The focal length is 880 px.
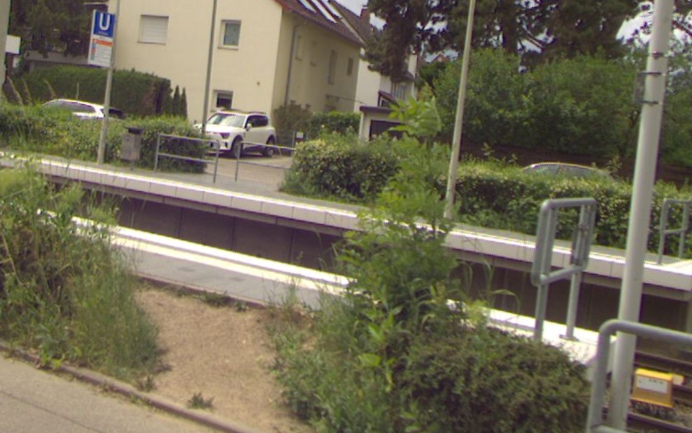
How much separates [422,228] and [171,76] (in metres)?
34.0

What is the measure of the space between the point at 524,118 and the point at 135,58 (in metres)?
19.4

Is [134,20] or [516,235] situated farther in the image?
[134,20]

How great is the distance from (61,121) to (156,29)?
17.1m

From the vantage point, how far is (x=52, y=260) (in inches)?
217

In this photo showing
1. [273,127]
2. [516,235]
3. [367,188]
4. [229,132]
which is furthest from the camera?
[273,127]

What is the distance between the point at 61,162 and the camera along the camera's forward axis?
1900 cm

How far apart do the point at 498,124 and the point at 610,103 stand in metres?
2.93

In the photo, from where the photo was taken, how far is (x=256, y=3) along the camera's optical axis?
1442 inches

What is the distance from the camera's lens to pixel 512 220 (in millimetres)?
16534

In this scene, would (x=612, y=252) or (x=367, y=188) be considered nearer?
(x=612, y=252)

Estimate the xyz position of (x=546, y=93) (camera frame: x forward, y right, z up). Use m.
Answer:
(26.21, 5.52, 3.41)

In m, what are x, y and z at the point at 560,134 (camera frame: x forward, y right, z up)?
(26.03, 5.82, 2.26)

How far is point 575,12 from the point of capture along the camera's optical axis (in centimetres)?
3321

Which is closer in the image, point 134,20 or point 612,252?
point 612,252

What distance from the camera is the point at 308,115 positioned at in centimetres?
3719

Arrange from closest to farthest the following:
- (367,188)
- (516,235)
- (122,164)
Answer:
1. (516,235)
2. (367,188)
3. (122,164)

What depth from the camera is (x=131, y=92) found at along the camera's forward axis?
32.2m

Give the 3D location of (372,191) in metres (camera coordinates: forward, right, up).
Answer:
(17.81, 0.46, 0.49)

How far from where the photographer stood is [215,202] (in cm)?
1522

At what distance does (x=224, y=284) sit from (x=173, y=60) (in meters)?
32.9

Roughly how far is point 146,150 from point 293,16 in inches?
741

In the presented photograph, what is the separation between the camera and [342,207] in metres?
17.2
